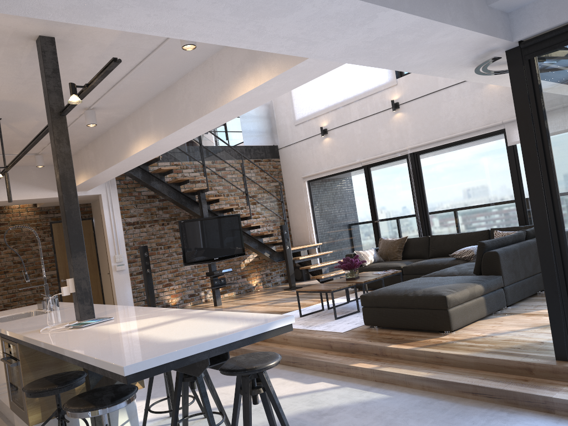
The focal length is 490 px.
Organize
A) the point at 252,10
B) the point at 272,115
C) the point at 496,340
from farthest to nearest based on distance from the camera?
the point at 272,115 > the point at 496,340 > the point at 252,10

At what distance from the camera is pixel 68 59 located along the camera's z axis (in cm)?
380

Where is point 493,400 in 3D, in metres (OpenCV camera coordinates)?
(1.35, 1.16, 3.16)

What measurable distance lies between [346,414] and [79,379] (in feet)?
5.70

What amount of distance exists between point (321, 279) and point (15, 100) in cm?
579

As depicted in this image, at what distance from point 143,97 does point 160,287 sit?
4399 millimetres

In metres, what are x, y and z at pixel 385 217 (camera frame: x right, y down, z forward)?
(1.80, -0.05, 8.75)

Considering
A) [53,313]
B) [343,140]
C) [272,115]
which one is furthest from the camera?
[272,115]

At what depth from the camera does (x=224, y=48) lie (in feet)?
13.2

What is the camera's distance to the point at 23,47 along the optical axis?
137 inches

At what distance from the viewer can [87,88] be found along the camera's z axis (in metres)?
2.92

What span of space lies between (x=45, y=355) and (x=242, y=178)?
19.0ft

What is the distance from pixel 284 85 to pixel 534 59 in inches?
68.4

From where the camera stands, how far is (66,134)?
3.38 meters

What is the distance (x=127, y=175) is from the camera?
317 inches

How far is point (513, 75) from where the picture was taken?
10.6 feet

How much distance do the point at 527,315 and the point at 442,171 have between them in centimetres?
370

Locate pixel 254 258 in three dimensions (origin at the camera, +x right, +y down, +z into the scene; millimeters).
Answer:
(-590, 762, 9961)

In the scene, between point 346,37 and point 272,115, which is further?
point 272,115

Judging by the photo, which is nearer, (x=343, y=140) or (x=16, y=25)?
(x=16, y=25)

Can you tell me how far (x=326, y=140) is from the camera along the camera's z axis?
376 inches

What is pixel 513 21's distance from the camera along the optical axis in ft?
10.0

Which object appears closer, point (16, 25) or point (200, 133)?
point (16, 25)
